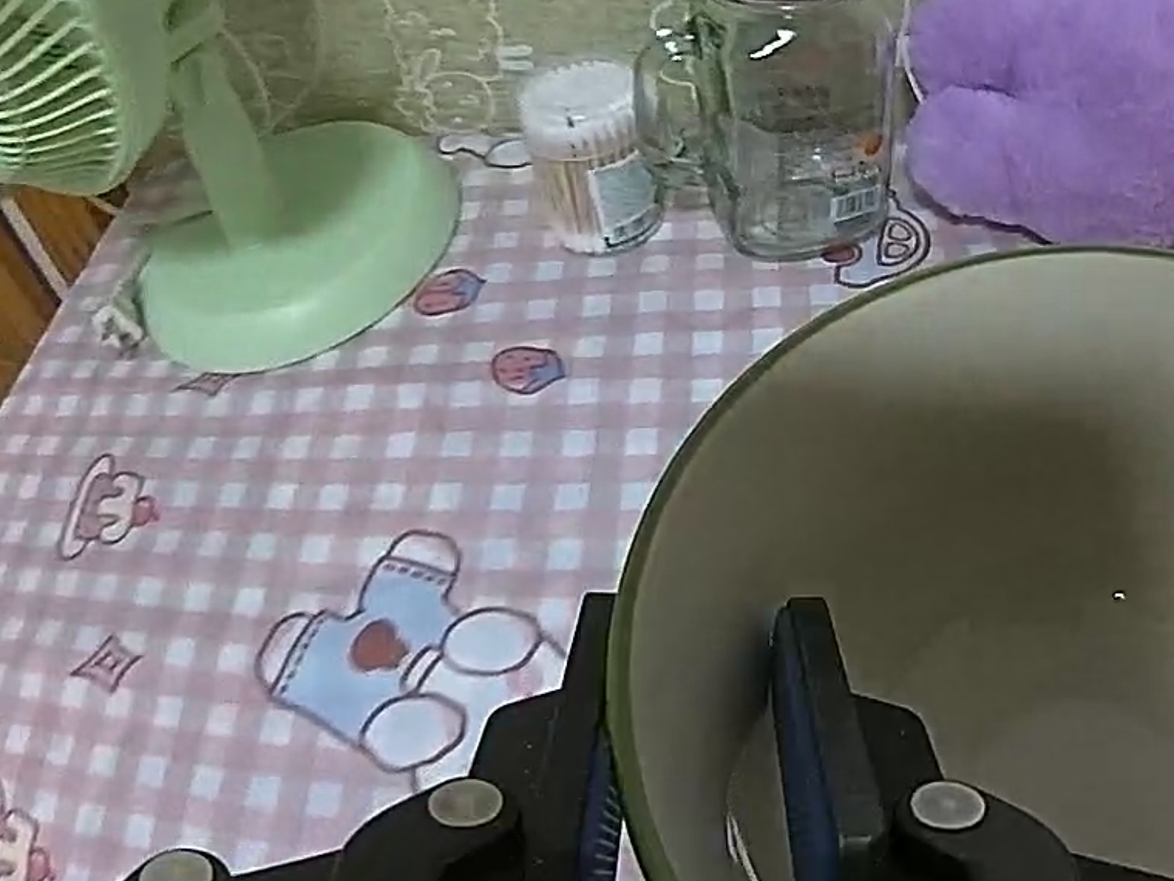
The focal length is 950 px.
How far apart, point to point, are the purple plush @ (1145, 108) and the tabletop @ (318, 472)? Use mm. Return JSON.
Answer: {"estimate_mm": 365}
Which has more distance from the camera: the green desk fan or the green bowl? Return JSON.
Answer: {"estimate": "green desk fan"}
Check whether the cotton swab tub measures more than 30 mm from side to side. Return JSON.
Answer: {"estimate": true}
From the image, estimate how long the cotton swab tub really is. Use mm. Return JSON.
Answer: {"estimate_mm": 88}
